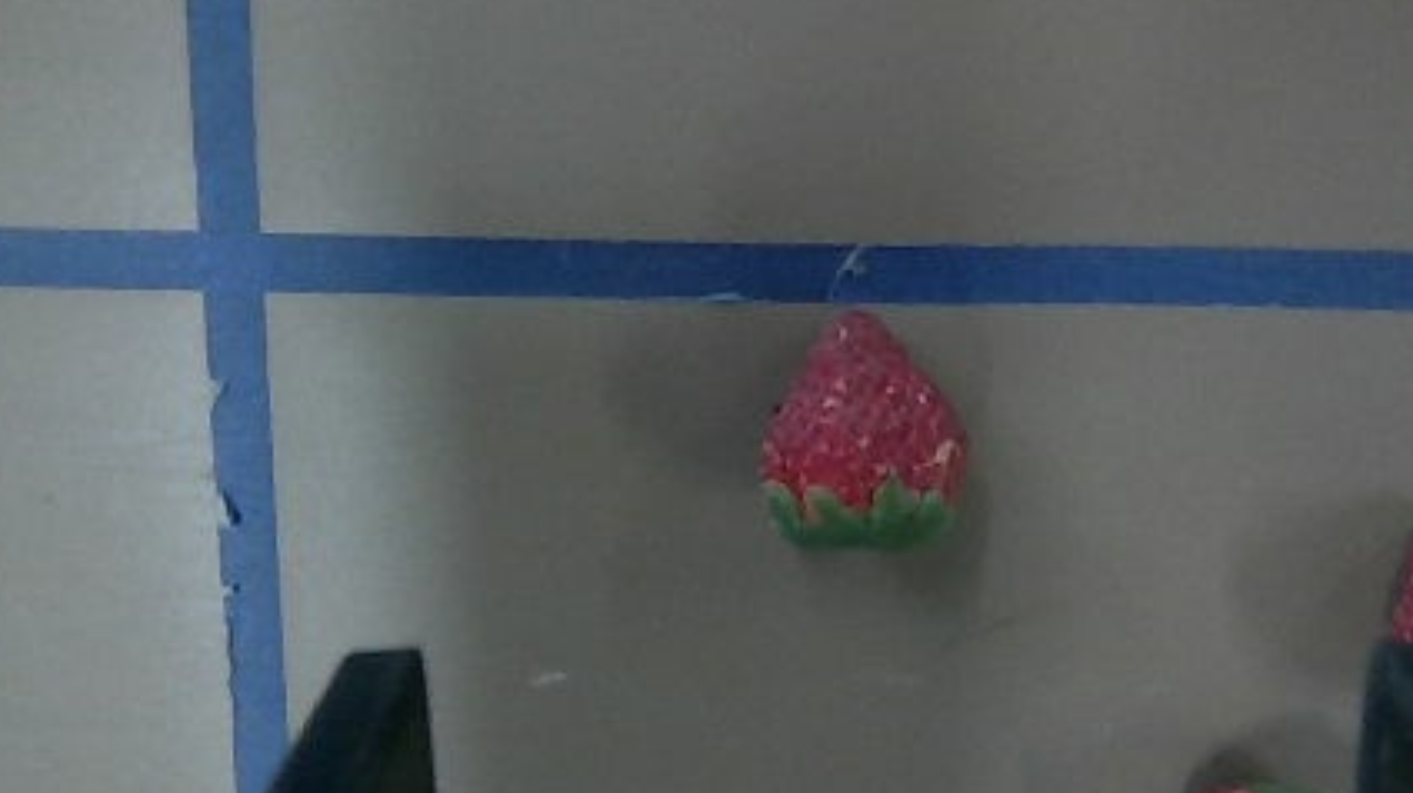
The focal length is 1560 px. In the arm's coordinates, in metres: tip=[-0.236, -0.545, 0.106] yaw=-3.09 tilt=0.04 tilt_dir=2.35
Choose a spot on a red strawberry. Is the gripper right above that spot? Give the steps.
Red strawberry: pixel (868, 448)
Where the gripper would land: (857, 471)
Error right in the picture: about 0.001 m
Error up in the picture: about 0.003 m
Picture right, in the arm's axes = (cos(yaw), sin(yaw)) = (cos(-3.09), sin(-3.09)) = (-0.999, -0.052)
Picture up, in the arm's axes = (-sin(yaw), cos(yaw)) = (0.052, -0.999)
Move = error right * picture right + error up * picture up = 0.001 * (-0.999, -0.052) + 0.003 * (0.052, -0.999) = (-0.001, -0.003) m
Target = tip + move = (-0.236, -0.545) + (-0.001, -0.003) = (-0.237, -0.548) m
Length of the move = sqrt((-0.001)^2 + (-0.003)^2) = 0.003 m
Lined up (within 0.02 m)? 0.003 < 0.02, so yes
